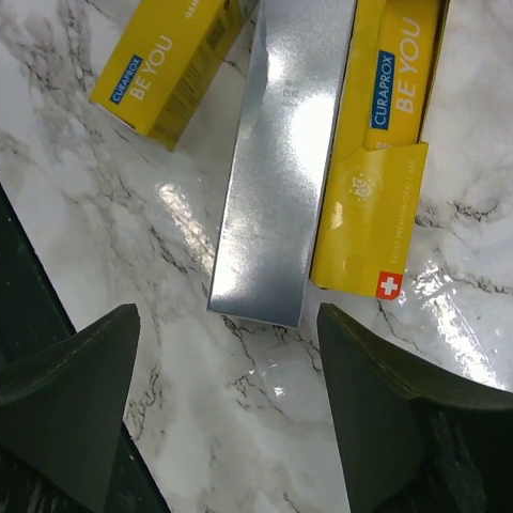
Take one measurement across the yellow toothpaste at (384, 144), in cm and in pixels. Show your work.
Real span: about 3.6 cm
Endpoints: (334, 136), (426, 152)
Apparent span = sqrt((426 - 334)^2 + (152 - 136)^2) = 93 px
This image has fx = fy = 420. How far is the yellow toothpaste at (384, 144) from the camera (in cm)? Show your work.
Distance = focal length * real span / apparent span = 420 * 3.6 / 93 = 16.3 cm
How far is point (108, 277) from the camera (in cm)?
22.5
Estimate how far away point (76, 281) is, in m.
0.228
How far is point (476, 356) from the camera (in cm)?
19.0
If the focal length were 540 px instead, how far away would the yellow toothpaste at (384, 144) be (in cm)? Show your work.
Distance = focal length * real span / apparent span = 540 * 3.6 / 93 = 20.9 cm
